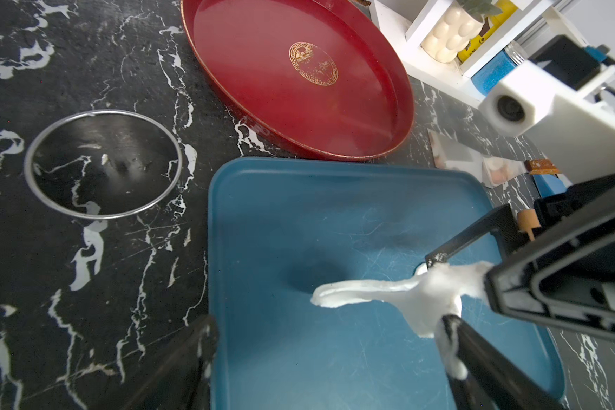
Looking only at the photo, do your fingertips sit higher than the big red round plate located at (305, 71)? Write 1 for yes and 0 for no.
0

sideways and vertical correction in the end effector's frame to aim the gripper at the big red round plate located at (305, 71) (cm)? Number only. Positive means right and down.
(-3.1, -8.3)

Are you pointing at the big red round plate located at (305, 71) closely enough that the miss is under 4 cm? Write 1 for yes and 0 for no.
0

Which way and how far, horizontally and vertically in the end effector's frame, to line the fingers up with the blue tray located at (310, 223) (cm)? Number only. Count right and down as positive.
(-1.9, 3.4)

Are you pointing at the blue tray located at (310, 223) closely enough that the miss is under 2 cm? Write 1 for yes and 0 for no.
0

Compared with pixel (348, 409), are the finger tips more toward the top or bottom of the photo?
top

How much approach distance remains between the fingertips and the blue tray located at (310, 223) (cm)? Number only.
12.2

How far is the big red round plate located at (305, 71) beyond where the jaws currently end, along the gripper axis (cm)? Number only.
27.4

